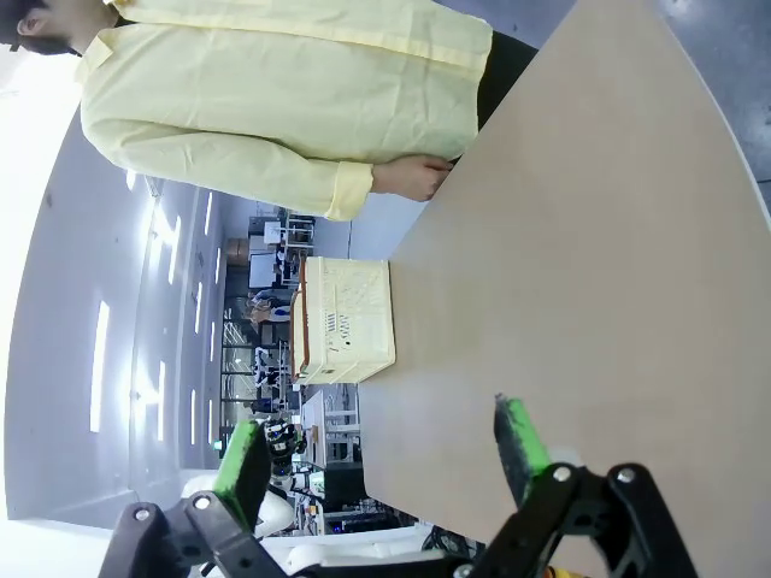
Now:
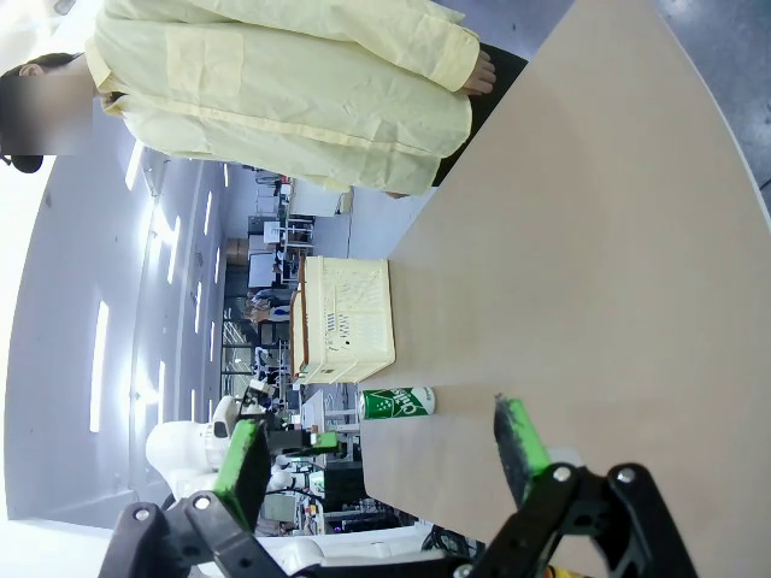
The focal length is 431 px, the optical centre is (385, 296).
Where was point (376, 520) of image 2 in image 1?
[376, 521]
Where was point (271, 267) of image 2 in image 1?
[272, 268]
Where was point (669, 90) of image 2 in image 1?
[670, 92]
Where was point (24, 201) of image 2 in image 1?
[24, 200]
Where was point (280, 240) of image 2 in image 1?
[280, 240]
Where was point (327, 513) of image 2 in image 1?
[327, 513]
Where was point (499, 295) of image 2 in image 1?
[500, 296]
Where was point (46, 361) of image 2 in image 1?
[46, 361]
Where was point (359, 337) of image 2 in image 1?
[359, 338]
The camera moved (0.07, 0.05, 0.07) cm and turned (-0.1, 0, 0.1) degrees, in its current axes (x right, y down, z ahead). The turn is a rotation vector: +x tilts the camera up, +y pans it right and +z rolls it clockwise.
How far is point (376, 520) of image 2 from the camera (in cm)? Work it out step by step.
Same point in image 1: (376, 521)
Lens distortion: too large to triangulate
Depth ≈ 359.1 cm
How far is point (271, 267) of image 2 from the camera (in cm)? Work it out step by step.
Same point in image 1: (272, 268)
Lens distortion: small
Corrected for the turn = (272, 268) rotated by (0.1, 0, -0.1) degrees = (272, 267)
Disparity in x = 272 - 271 = 1 px, too small to triangulate
Depth ≈ 505.8 cm
